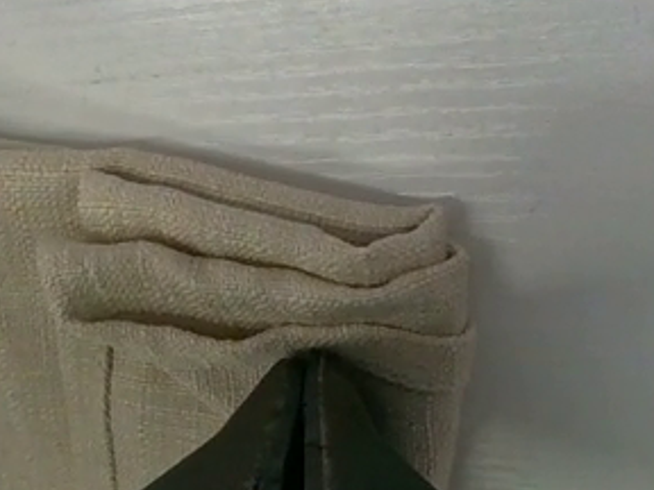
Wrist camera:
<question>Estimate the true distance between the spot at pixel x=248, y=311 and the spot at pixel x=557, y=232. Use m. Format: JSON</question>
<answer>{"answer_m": 0.050}</answer>
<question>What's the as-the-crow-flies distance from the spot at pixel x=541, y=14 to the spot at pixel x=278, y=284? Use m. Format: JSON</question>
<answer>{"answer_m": 0.056}</answer>
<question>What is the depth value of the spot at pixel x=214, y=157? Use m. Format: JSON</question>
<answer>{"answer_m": 0.151}</answer>
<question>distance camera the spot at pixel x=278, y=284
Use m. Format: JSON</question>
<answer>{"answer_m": 0.141}</answer>
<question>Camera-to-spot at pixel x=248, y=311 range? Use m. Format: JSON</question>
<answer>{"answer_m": 0.145}</answer>
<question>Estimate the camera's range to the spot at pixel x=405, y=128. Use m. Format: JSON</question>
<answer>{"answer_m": 0.136}</answer>
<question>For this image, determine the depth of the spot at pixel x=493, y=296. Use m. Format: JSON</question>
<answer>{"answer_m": 0.140}</answer>
